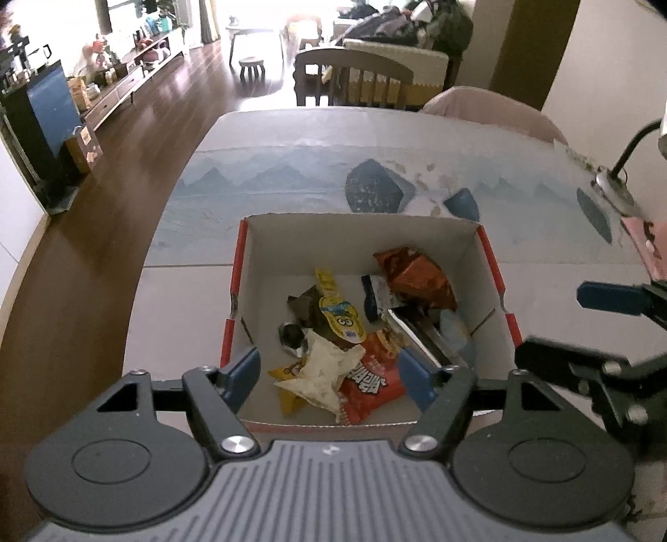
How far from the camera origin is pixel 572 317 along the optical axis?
393 mm

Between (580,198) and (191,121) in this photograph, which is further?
(191,121)

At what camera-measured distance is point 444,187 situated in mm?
530

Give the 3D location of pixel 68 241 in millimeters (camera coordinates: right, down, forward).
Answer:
(-1526, -214, 1313)

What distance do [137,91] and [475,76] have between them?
3216 mm

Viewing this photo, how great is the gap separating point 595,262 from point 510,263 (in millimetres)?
250

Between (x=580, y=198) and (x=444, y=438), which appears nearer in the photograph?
(x=444, y=438)

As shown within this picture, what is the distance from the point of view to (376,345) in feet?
1.05

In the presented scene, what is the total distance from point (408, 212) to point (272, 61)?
3.28 metres

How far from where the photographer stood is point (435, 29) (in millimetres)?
1468

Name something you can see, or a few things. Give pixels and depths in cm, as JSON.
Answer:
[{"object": "box", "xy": [486, 251], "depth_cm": 31.9}, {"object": "bench", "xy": [292, 166], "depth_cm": 53.4}, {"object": "yellow cartoon pouch", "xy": [339, 317], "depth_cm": 33.4}, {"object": "orange-brown bag", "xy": [413, 275], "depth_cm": 31.4}, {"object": "red packet", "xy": [371, 380], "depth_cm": 30.0}, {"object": "cream wrapper", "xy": [321, 372], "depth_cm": 27.2}]

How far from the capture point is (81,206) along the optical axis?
1.46 m

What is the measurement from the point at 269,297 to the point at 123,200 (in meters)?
1.69

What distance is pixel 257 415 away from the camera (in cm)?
30.1

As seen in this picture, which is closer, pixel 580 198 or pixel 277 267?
pixel 277 267

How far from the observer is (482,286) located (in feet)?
1.07

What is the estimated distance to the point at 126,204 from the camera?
1500mm

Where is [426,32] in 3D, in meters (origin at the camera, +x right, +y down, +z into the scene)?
(0.631, -1.642, 1.519)
